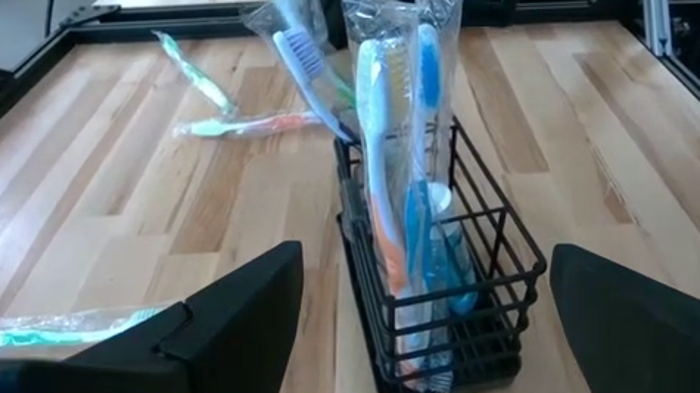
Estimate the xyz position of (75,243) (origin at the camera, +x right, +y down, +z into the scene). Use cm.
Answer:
(-20.9, 3.6, 38.0)

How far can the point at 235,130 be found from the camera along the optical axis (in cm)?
47.2

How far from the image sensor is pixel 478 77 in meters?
0.52

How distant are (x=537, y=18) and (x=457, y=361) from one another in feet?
1.71

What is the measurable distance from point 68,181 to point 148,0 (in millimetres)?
441

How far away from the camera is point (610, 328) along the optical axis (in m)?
0.08

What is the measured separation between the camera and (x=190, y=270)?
0.35 m

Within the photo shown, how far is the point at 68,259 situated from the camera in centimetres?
36.7

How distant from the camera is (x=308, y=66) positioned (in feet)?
0.73

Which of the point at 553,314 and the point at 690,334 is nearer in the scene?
the point at 690,334

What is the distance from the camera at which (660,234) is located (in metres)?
0.33

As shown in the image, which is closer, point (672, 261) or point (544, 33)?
point (672, 261)

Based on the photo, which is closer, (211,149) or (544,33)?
(211,149)

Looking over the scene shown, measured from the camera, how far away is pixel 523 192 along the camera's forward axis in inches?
14.92

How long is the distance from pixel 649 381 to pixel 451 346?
0.580ft

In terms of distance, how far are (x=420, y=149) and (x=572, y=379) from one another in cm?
17.8

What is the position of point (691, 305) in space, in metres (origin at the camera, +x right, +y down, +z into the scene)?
(0.054, 0.017, 0.071)

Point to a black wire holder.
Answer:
(436, 295)
